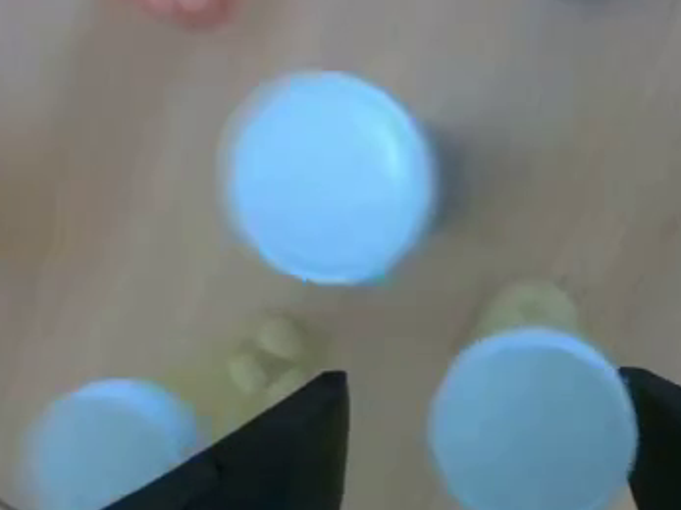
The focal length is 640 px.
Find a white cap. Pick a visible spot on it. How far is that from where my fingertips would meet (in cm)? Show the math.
Where the fingertips would meet: pixel (481, 399), depth ≈ 11.0 cm
White cap: pixel (326, 153), depth ≈ 7.9 cm
Ahead = object depth − fingertip depth = 7.9 − 11.0 = -3.1 cm
Right of the fingertips ≈ -2.2 cm
Down from the fingertips ≈ -3.6 cm
Distance = √(ahead² + right² + down²) = √((-3.1)² + (-2.2)² + (-3.6)²) = 5.2 cm
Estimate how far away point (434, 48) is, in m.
0.134
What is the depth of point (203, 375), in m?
0.158
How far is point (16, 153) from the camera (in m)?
0.156
